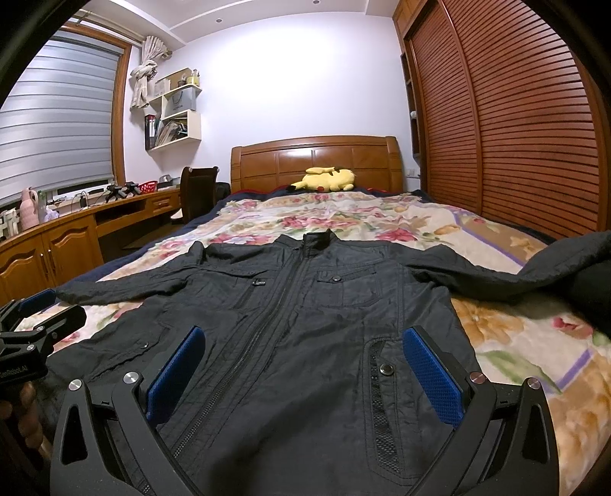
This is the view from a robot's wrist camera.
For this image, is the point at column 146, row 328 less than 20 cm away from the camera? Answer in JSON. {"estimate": false}
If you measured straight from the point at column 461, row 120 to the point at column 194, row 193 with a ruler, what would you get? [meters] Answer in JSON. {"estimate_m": 1.495}
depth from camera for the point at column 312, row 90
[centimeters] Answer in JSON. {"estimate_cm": 156.9}
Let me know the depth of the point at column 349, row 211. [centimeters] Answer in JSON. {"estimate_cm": 107.0}
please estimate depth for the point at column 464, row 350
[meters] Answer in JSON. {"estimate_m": 0.196}
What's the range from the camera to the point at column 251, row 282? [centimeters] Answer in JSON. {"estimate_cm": 41.2}
